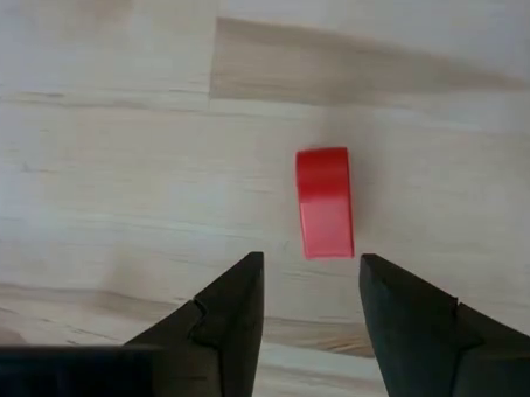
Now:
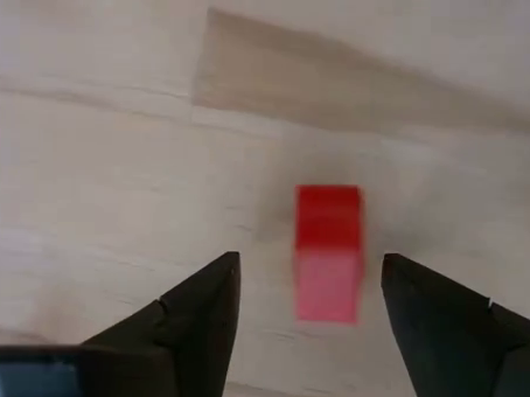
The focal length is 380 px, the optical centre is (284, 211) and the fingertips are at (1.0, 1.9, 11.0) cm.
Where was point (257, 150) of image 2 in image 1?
[266, 128]
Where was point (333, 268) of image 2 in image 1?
[329, 215]
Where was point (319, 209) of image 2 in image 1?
[315, 170]
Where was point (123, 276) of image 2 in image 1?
[171, 239]
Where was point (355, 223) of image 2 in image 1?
[345, 178]
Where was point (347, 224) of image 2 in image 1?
[338, 180]
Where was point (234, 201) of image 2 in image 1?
[250, 171]
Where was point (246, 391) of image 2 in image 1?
[278, 323]
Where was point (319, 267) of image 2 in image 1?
[318, 217]
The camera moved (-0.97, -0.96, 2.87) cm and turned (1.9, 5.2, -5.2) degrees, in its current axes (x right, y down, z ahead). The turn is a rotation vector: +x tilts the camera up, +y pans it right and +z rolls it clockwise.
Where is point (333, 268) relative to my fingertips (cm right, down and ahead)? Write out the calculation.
In image 1: (329, 215)
Lens distortion: small
With the camera's turn undone = (329, 215) rotated by (-1.9, -5.2, 5.2) degrees = (293, 230)
Disparity in x = 293 - 333 = -40 px
Pixels from centre = 293 - 284 = 9 px
Depth = (focal length * move right - pixels from centre * move ahead) / disparity = (380 * (-0.97) - 9 * 2.87) / (-40) = (-368.6 - 25.83) / (-40) = -394.43 / (-40) = 9.9 cm
Right of the camera = (x - centre x) * depth / focal length = (333 - 284) * 9.9 / 380 = 1.3 cm
Down from the camera = (y - centre y) * depth / focal length = (268 - 211) * 9.9 / 380 = 1.5 cm
From the fingertips = (right, down, depth) - fingertips = (1.3, 1.5, 9.9) - (1.0, 1.9, 11.0) = (0.3, -0.4, -1.1) cm
If I closed now, would that point be between the fingertips? yes
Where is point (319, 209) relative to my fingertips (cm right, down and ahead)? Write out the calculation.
In image 1: (315, 170)
Lens distortion: small
With the camera's turn undone = (315, 170) rotated by (-1.9, -5.2, 5.2) degrees = (283, 184)
Disparity in x = 283 - 319 = -36 px
Pixels from centre = 283 - 284 = -1 px
Depth = (focal length * move right - pixels from centre * move ahead) / disparity = (380 * (-0.97) - (-1) * 2.87) / (-36) = (-368.6 - (-2.87)) / (-36) = -365.73 / (-36) = 10.2 cm
Right of the camera = (x - centre x) * depth / focal length = (319 - 284) * 10.2 / 380 = 0.9 cm
Down from the camera = (y - centre y) * depth / focal length = (209 - 211) * 10.2 / 380 = -0.1 cm
From the fingertips = (right, down, depth) - fingertips = (0.9, -0.1, 10.2) - (1.0, 1.9, 11.0) = (-0.1, -2.0, -0.8) cm
If I closed now, would that point be between the fingertips? no
